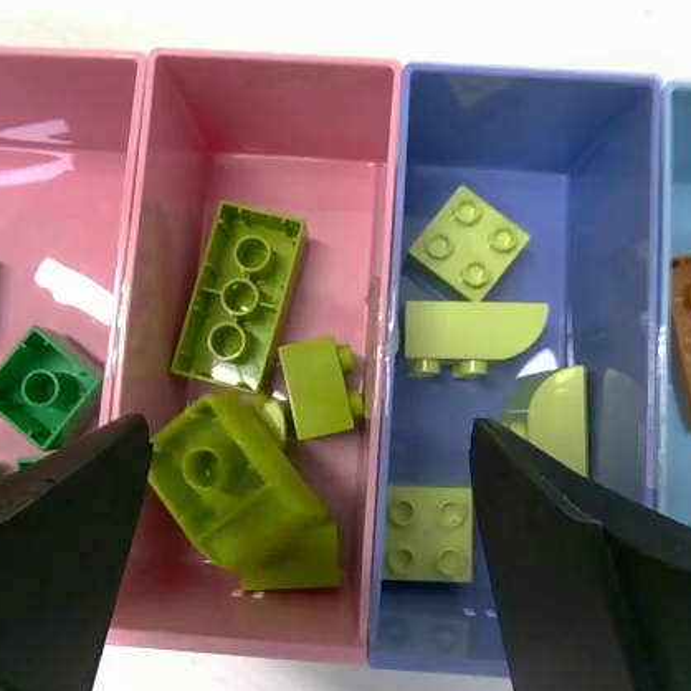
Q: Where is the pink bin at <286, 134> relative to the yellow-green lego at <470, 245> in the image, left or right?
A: left
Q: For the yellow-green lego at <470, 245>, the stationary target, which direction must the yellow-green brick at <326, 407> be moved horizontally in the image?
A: right
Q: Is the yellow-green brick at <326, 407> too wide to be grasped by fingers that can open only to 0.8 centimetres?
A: yes
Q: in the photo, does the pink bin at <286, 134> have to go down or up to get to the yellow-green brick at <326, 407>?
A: down
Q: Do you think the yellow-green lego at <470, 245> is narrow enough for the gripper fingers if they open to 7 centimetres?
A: yes
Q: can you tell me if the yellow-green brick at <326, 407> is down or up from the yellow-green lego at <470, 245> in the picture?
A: down
